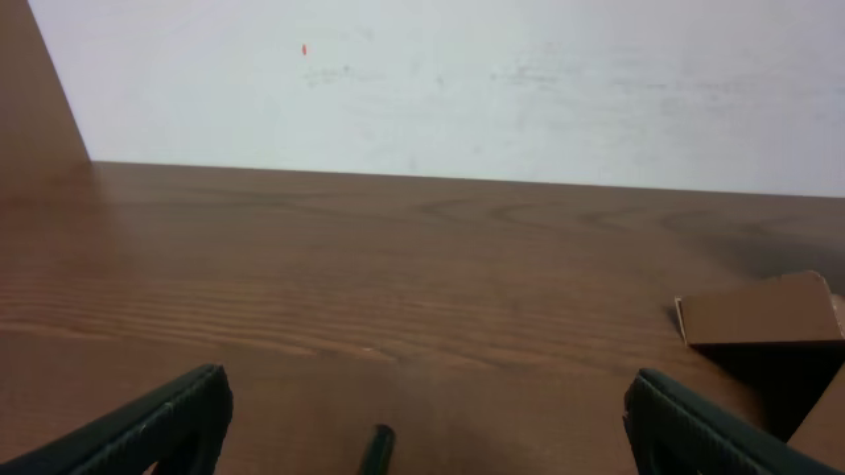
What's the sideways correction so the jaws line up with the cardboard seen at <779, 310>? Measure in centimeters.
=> Around 22 cm to the right.
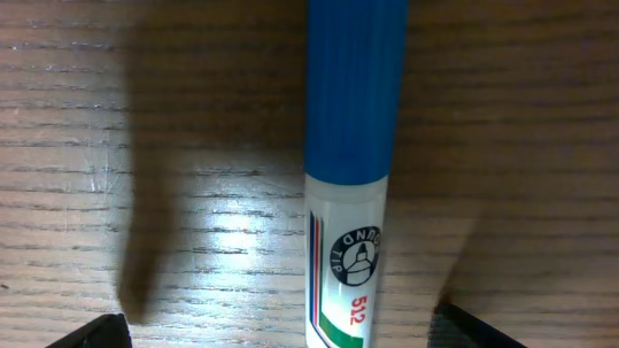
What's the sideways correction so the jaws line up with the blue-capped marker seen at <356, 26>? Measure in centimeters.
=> Around 1 cm to the right.
